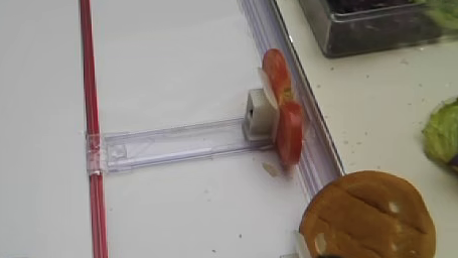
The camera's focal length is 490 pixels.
Q: wondering how long the tomato slice at [288, 140] is
a: 2.8cm b: 1.6cm c: 4.7cm
A: c
